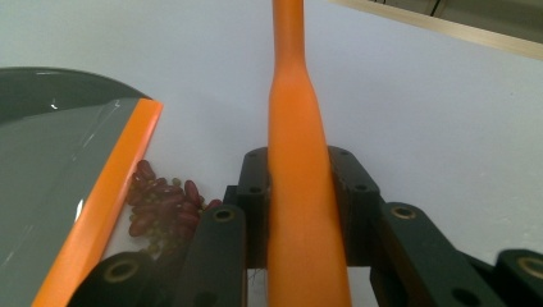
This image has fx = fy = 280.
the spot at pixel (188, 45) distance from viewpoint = 27 cm
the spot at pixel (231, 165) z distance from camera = 18 cm
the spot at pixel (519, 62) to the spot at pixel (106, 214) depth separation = 13 cm
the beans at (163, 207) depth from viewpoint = 15 cm
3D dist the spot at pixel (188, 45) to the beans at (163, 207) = 19 cm
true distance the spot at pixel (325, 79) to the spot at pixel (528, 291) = 21 cm
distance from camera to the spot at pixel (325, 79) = 25 cm
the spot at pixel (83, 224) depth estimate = 15 cm
